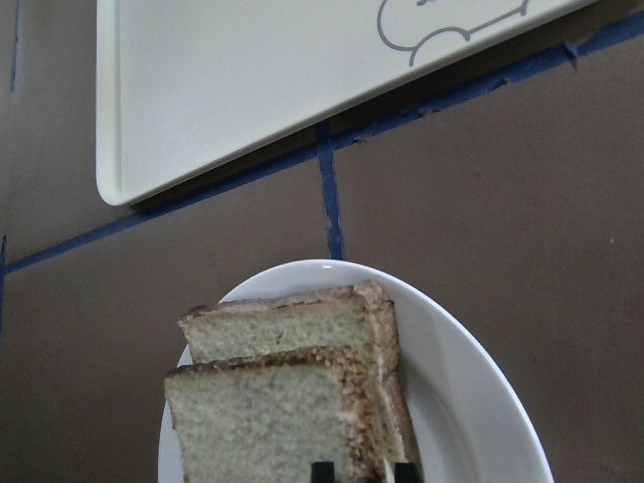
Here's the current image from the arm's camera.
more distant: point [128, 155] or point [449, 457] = Point [128, 155]
